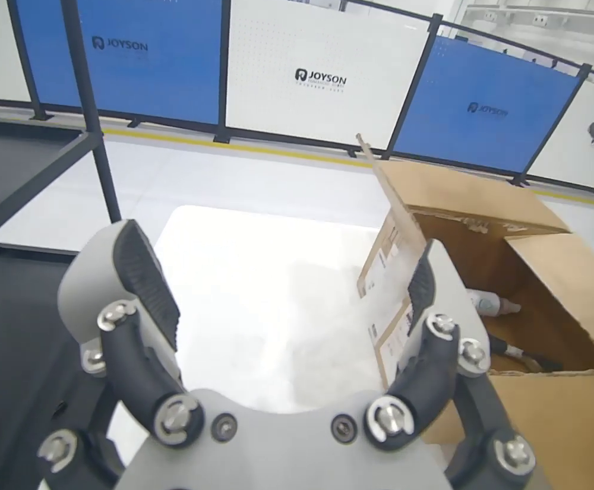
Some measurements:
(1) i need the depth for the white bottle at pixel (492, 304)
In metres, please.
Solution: 0.456 m
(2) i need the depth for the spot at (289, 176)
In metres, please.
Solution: 2.169 m
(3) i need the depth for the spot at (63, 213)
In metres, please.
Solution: 1.367 m
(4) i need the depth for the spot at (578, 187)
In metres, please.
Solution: 3.121 m
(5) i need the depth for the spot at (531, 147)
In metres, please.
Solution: 2.798 m
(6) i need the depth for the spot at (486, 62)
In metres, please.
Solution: 2.236 m
